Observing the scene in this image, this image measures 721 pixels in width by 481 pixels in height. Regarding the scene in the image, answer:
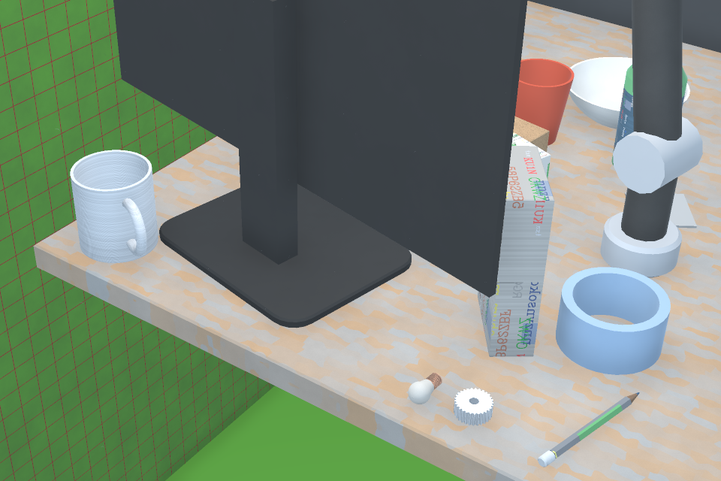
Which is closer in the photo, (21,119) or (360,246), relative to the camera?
(360,246)

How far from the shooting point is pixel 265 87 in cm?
102.9

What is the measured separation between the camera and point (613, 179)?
129.0 cm

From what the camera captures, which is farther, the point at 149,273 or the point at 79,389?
the point at 79,389

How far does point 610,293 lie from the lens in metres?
1.073

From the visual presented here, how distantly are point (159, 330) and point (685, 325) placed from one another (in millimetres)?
1085

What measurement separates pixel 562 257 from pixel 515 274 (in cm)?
19.5

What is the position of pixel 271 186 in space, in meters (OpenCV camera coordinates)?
(-0.083, -0.051, 1.082)

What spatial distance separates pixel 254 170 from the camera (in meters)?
1.092

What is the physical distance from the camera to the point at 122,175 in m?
1.169

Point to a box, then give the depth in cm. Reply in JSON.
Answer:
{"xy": [520, 258], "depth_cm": 97.3}

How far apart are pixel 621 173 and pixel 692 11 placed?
0.567 metres

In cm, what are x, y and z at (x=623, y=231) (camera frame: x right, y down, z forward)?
(25.8, -0.9, 114.0)

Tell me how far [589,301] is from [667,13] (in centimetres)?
26.7

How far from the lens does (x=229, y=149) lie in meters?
1.327

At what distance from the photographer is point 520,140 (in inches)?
45.59

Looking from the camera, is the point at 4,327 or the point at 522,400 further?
the point at 4,327

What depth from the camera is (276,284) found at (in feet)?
3.605
